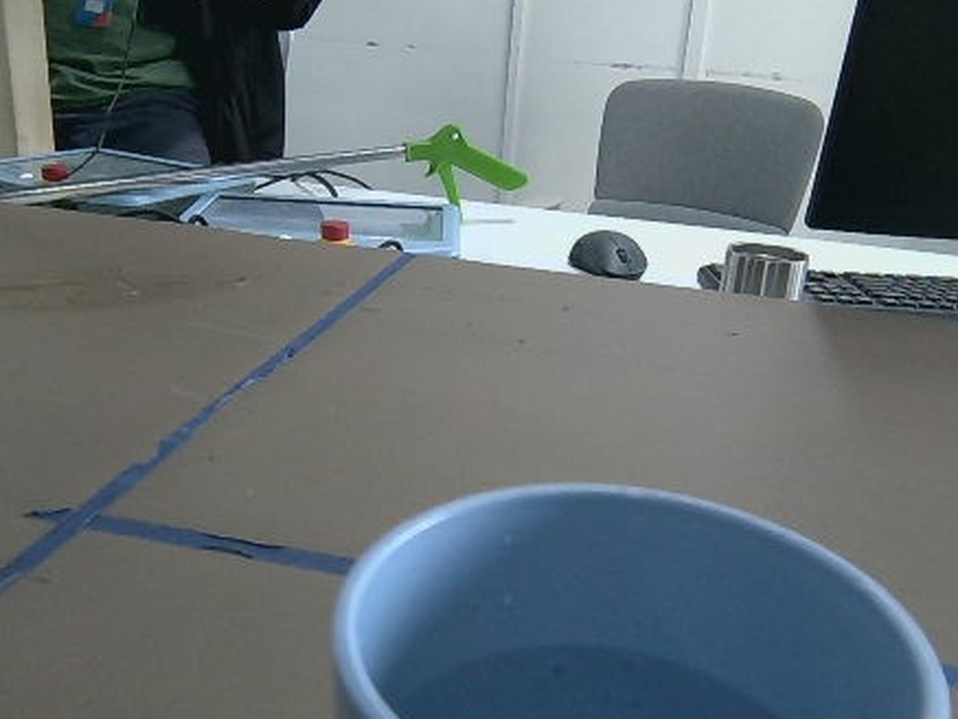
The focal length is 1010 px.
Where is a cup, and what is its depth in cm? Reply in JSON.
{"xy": [553, 645], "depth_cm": 17.1}
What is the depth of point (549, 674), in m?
0.173
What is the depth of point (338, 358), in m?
0.519
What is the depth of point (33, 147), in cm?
146.4
